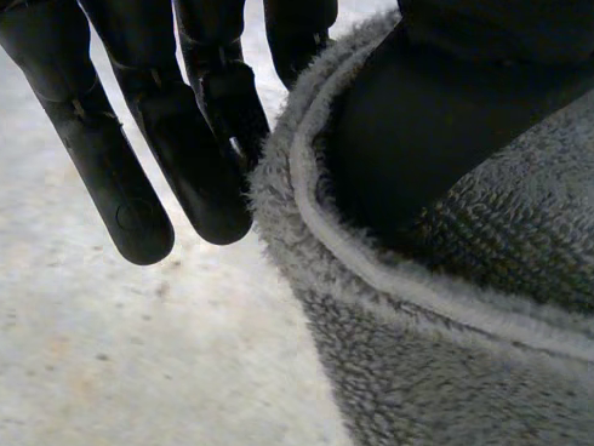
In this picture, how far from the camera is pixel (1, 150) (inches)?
The depth is 30.1 in.
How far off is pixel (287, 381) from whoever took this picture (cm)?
Its depth is about 50.7 cm.
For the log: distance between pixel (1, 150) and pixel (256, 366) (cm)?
My estimate is 57.6 cm.
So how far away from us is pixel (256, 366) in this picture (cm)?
51.8 cm, roughly.
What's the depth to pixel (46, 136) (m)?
It's roughly 0.777 m from the lens.
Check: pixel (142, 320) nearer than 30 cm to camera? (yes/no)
No
